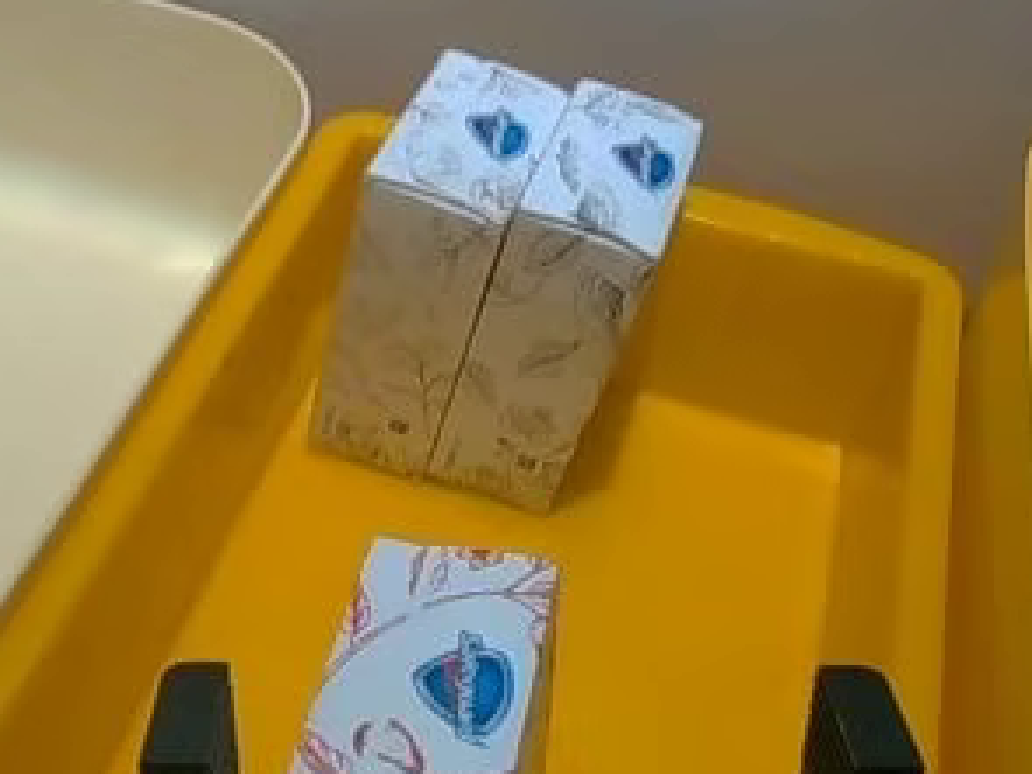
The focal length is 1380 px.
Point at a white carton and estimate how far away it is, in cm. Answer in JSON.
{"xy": [446, 180], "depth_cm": 31.9}
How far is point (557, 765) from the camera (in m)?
0.336
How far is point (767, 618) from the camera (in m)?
0.370
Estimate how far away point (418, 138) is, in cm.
32.8
